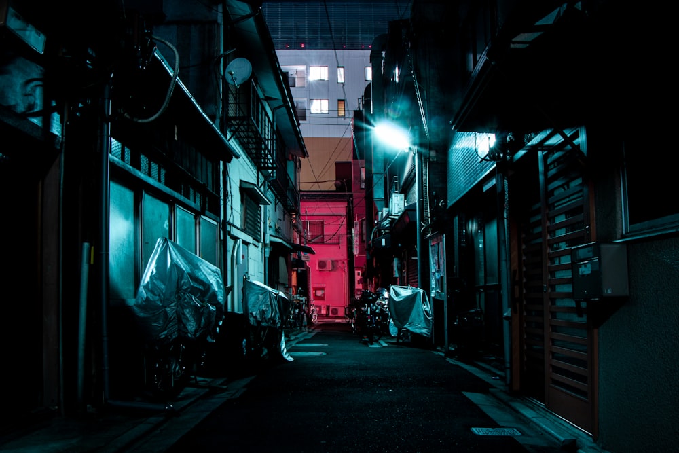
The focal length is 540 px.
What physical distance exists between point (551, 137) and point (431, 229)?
10706mm

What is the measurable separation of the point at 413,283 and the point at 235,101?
10.1m

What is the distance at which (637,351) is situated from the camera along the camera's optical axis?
4.30 m

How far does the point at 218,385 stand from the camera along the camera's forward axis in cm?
878

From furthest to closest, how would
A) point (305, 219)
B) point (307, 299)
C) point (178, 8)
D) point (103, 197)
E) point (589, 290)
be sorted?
point (305, 219) > point (307, 299) > point (178, 8) > point (103, 197) > point (589, 290)

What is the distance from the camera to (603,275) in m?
4.47

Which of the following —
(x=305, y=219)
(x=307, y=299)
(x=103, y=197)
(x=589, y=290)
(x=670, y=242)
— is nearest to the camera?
(x=670, y=242)

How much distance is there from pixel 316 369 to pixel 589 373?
6.28 meters

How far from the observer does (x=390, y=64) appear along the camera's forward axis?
1035 inches

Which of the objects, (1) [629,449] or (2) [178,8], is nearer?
(1) [629,449]

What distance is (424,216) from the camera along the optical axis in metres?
17.8

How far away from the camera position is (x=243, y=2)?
14.2 metres

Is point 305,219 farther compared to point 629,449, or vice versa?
point 305,219

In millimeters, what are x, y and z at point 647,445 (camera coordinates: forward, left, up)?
(4074, -2331, -1660)

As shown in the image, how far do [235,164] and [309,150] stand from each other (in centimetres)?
2960

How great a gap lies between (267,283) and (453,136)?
11.0 metres

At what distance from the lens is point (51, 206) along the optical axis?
6.25m

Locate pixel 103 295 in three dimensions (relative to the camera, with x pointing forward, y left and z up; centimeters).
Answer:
(646, 283, -82)

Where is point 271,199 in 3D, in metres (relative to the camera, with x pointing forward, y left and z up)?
(23.66, 3.00, 1.19)

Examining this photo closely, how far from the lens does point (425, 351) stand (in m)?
14.0

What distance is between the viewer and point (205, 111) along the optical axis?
46.0ft

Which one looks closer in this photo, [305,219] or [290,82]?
[290,82]

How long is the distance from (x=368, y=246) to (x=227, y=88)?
2205 centimetres
